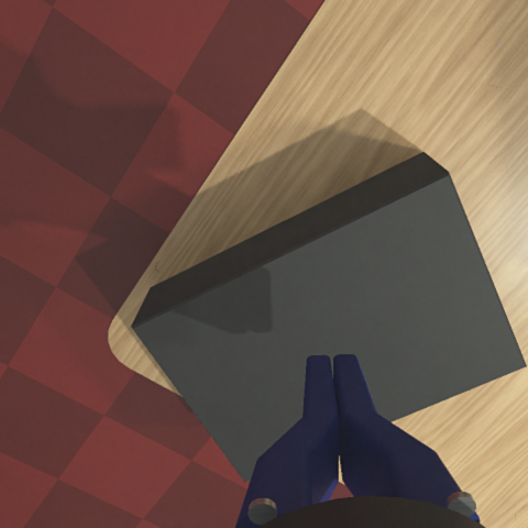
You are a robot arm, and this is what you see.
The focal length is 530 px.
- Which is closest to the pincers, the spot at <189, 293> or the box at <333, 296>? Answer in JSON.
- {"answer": "box at <333, 296>"}
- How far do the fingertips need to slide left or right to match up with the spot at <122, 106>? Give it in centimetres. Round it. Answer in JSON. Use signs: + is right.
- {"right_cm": -7}
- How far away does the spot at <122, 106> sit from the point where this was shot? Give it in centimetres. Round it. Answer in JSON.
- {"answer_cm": 19}
